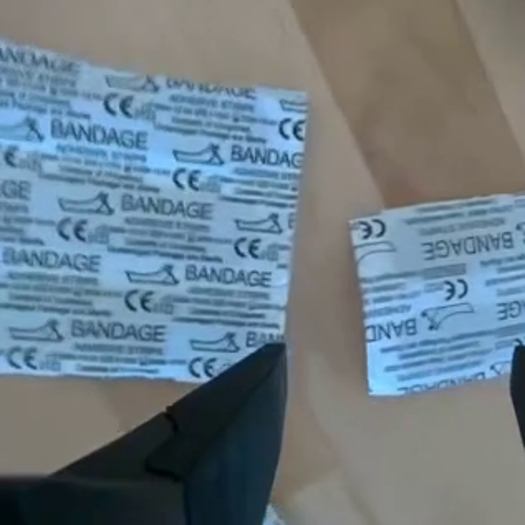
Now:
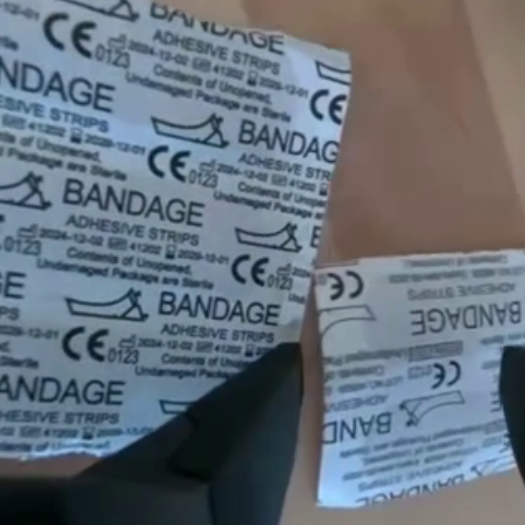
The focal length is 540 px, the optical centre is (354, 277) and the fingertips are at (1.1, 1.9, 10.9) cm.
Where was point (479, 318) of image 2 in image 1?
[477, 246]
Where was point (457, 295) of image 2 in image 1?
[458, 230]
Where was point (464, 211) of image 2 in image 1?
[472, 166]
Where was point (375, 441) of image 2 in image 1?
[405, 341]
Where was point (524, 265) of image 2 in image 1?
[512, 205]
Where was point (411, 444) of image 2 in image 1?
[435, 344]
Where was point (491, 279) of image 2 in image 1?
[484, 216]
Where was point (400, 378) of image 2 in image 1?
[419, 292]
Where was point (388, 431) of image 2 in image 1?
[415, 333]
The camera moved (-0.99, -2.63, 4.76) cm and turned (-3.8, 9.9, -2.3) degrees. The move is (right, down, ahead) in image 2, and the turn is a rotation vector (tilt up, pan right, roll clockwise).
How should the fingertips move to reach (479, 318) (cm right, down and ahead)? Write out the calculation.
Match in image 1: (477, 246)
Lens distortion: small
Without the rotation = (477, 246) rotated by (3.8, -9.9, 2.3) degrees = (384, 214)
Shift in y = 214 - 318 = -104 px
Pixels from centre = 214 - 277 = -63 px
Depth = (focal length × move down - pixels from centre × move ahead) / shift = (540 × (-2.63) - (-63) × 4.76) / (-104) = (-1420.2 - (-299.88)) / (-104) = -1120.32 / (-104) = 10.8 cm
Right of the camera = (x - centre x) × depth / focal length = (479 - 354) × 10.8 / 540 = 2.5 cm
Down from the camera = (y - centre y) × depth / focal length = (318 - 277) × 10.8 / 540 = 0.8 cm
Offset = (right, down, depth) - fingertips = (2.5, 0.8, 10.8) - (1.1, 1.9, 10.9) = (1.4, -1.1, -0.1) cm
Between the fingers? maybe
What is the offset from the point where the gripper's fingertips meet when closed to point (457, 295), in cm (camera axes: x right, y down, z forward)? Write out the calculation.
Match in image 1: (458, 230)
Lens distortion: small
Without the rotation = (458, 230) rotated by (3.8, -9.9, 2.3) degrees = (366, 197)
Shift in y = 197 - 295 = -98 px
Pixels from centre = 197 - 277 = -80 px
Depth = (focal length × move down - pixels from centre × move ahead) / shift = (540 × (-2.63) - (-80) × 4.76) / (-98) = (-1420.2 - (-380.8)) / (-98) = -1039.4 / (-98) = 10.6 cm
Right of the camera = (x - centre x) × depth / focal length = (457 - 354) × 10.6 / 540 = 2.0 cm
Down from the camera = (y - centre y) × depth / focal length = (295 - 277) × 10.6 / 540 = 0.4 cm
Offset = (right, down, depth) - fingertips = (2.0, 0.4, 10.6) - (1.1, 1.9, 10.9) = (0.9, -1.5, -0.3) cm
Between the fingers? maybe
